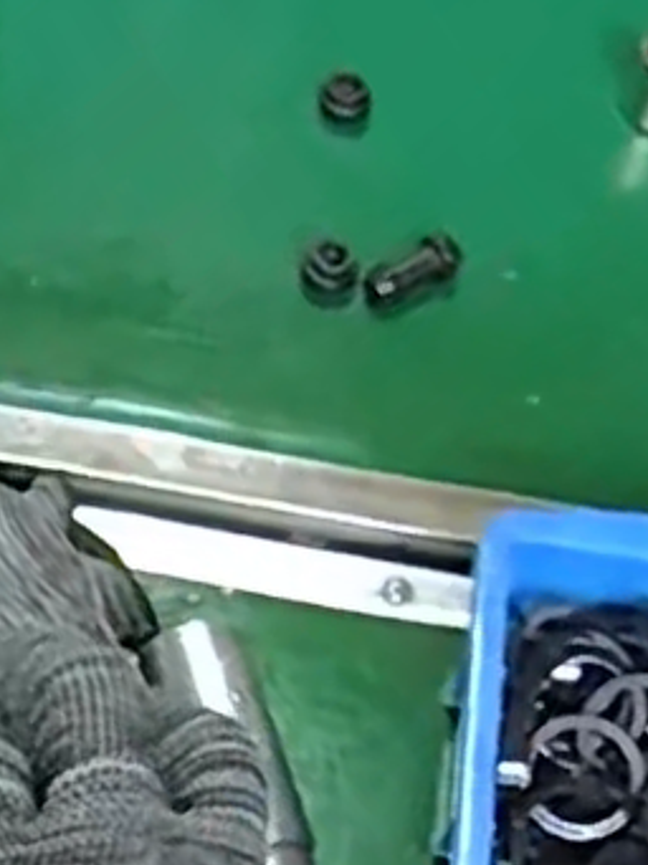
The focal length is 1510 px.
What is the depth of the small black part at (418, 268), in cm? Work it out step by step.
Edges: (363, 299), (461, 249)
Actual size ≈ 3.6 cm
Apparent size = √((461 − 363)² + (299 − 249)²) = 110 px
Depth = focal length × actual size / apparent size = 1510 × 3.6 / 110 = 49.4 cm
